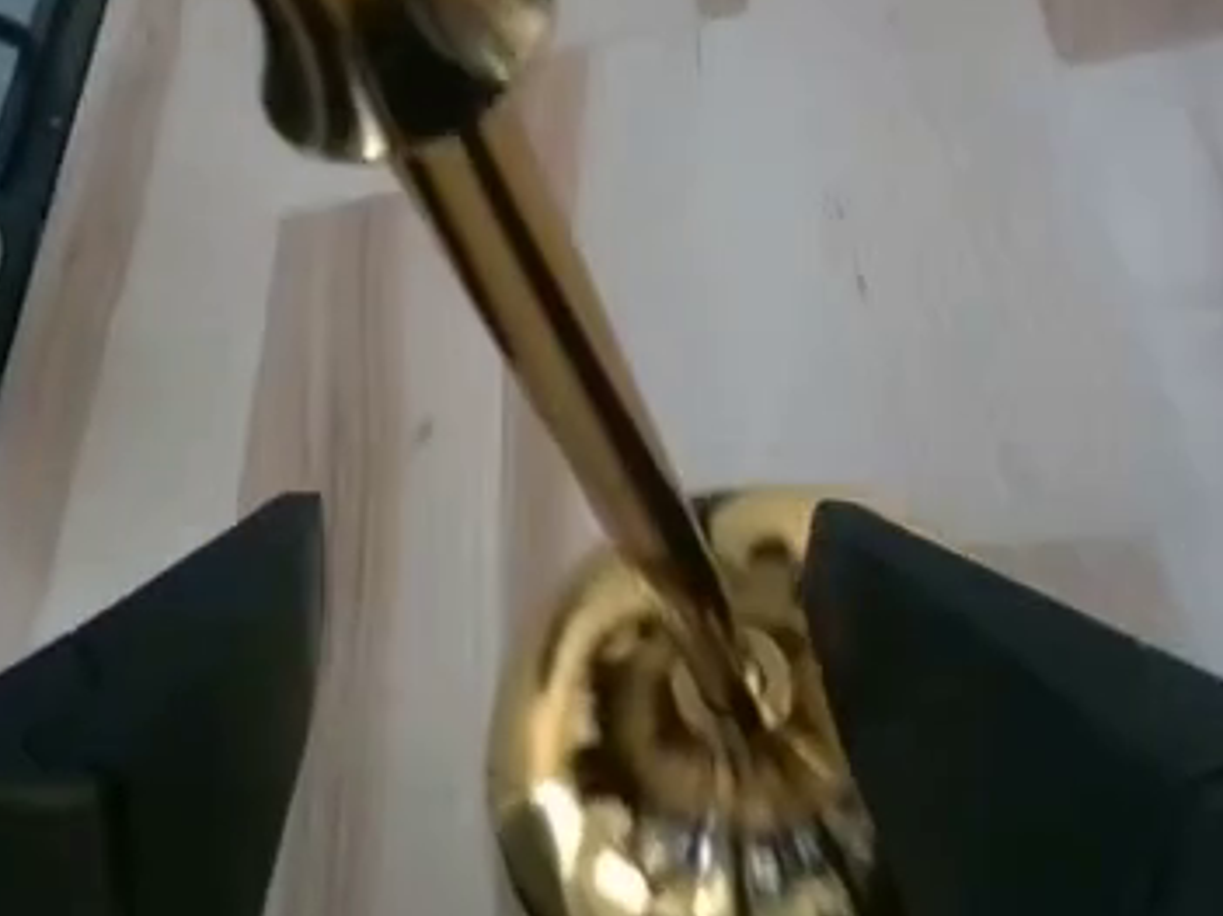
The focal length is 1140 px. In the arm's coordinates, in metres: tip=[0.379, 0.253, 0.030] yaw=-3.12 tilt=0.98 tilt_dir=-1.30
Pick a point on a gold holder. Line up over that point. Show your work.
Gold holder: pixel (681, 816)
Spot straight below the gripper: (573, 545)
Offset right in the image ≈ 0.003 m
Offset up in the image ≈ -0.019 m
Image right, in the arm's axes = (cos(yaw), sin(yaw)) = (cos(-3.12), sin(-3.12)) = (-1.000, -0.022)
Image up, in the arm's axes = (-sin(yaw), cos(yaw)) = (0.022, -1.000)
Move = offset right × image right + offset up × image up = 0.003 × (-1.000, -0.022) + (-0.019) × (0.022, -1.000) = (-0.003, 0.019) m
New position = tip + move = (0.379, 0.253) + (-0.003, 0.019) = (0.376, 0.272) m
Distance to move = √((-0.003)² + 0.019²) = 0.019 m
Lined up to begin with (within 0.02 m)? 0.019 < 0.02, so yes
